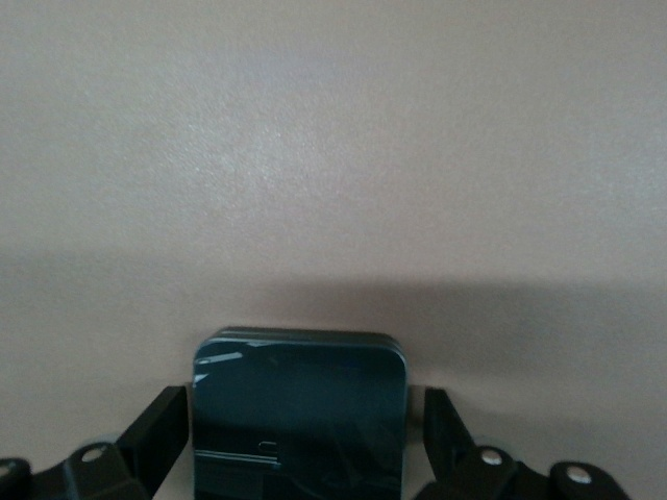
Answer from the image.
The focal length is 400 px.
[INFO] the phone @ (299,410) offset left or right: Left: 0.2 cm
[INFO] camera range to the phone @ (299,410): 13.9 cm
